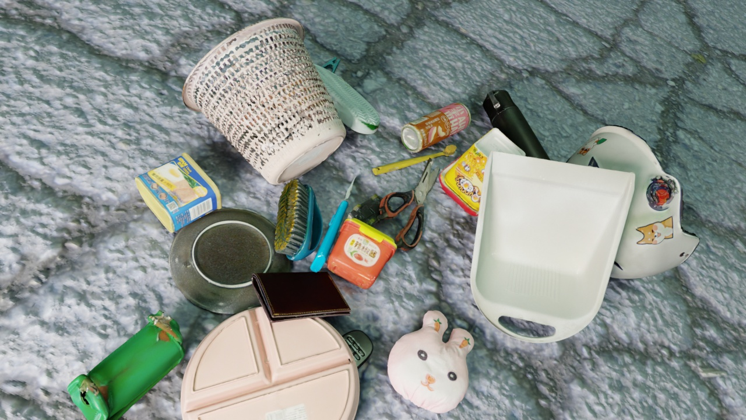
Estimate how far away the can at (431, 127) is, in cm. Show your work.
Edge pixels: (402, 142), (469, 110)
True size across the view ≈ 14.3 cm
Size in the image = sqrt((469 - 402)^2 + (142 - 110)^2) = 74 px
Focal length ≈ 530 px
Depth = focal length * true size / size in the image = 530 * 14.3 / 74 = 102.4 cm
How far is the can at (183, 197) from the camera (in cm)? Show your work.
Edge pixels: (149, 207), (208, 176)
True size across the view ≈ 10.1 cm
Size in the image = sqrt((208 - 149)^2 + (207 - 176)^2) = 67 px
Depth = focal length * true size / size in the image = 530 * 10.1 / 67 = 79.9 cm
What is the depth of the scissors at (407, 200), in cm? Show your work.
Edge pixels: (430, 159), (406, 250)
True size across the view ≈ 16.6 cm
Size in the image = sqrt((430 - 406)^2 + (250 - 159)^2) = 94 px
Depth = focal length * true size / size in the image = 530 * 16.6 / 94 = 93.6 cm
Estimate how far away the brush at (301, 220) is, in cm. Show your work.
Edge pixels: (303, 184), (294, 261)
True size across the view ≈ 12.2 cm
Size in the image = sqrt((303 - 294)^2 + (261 - 184)^2) = 78 px
Depth = focal length * true size / size in the image = 530 * 12.2 / 78 = 82.9 cm
